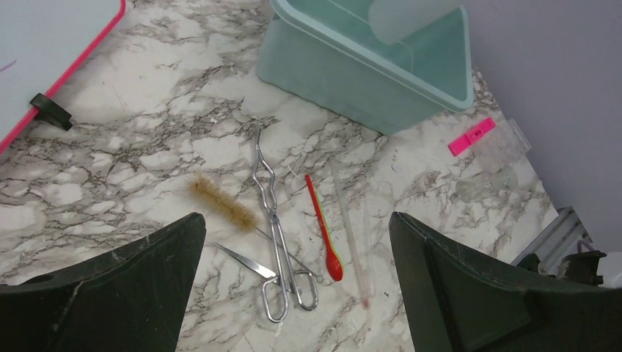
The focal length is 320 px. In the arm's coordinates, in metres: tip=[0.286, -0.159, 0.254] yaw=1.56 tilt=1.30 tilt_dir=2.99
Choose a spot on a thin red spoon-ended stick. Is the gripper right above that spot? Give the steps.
Thin red spoon-ended stick: pixel (333, 263)
Spot straight below the gripper: (209, 272)
Error right in the image ≈ 0.151 m
Error up in the image ≈ 0.018 m
Image right, in the arm's axes = (cos(yaw), sin(yaw)) = (cos(1.56), sin(1.56)) = (0.011, 1.000)
Image up, in the arm's axes = (-sin(yaw), cos(yaw)) = (-1.000, 0.011)
Move = error right · image right + error up · image up = 0.151 · (0.011, 1.000) + 0.018 · (-1.000, 0.011) = (-0.016, 0.151) m
Target = tip + move = (0.286, -0.159) + (-0.016, 0.151) = (0.270, -0.008) m
Length of the move = √((-0.016)² + 0.151²) = 0.152 m
Lined up (within 0.02 m)? 0.152 ≥ 0.02, so no
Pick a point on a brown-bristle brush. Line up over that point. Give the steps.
Brown-bristle brush: pixel (206, 191)
Spot straight below the gripper: (209, 272)
Error right in the image ≈ -0.018 m
Error up in the image ≈ 0.085 m
Image right, in the arm's axes = (cos(yaw), sin(yaw)) = (cos(1.56), sin(1.56)) = (0.011, 1.000)
Image up, in the arm's axes = (-sin(yaw), cos(yaw)) = (-1.000, 0.011)
Move = error right · image right + error up · image up = -0.018 · (0.011, 1.000) + 0.085 · (-1.000, 0.011) = (-0.085, -0.017) m
Target = tip + move = (0.286, -0.159) + (-0.085, -0.017) = (0.201, -0.176) m
Length of the move = √((-0.085)² + (-0.017)²) = 0.087 m
Lined up before moving (within 0.02 m)? 0.087 ≥ 0.02, so no
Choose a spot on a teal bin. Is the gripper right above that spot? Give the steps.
Teal bin: pixel (387, 84)
Spot straight below the gripper: (209, 272)
Error right in the image ≈ 0.171 m
Error up in the image ≈ 0.225 m
Image right, in the arm's axes = (cos(yaw), sin(yaw)) = (cos(1.56), sin(1.56)) = (0.011, 1.000)
Image up, in the arm's axes = (-sin(yaw), cos(yaw)) = (-1.000, 0.011)
Move = error right · image right + error up · image up = 0.171 · (0.011, 1.000) + 0.225 · (-1.000, 0.011) = (-0.223, 0.173) m
Target = tip + move = (0.286, -0.159) + (-0.223, 0.173) = (0.063, 0.014) m
Length of the move = √((-0.223)² + 0.173²) = 0.282 m
Lined up (within 0.02 m)? 0.282 ≥ 0.02, so no
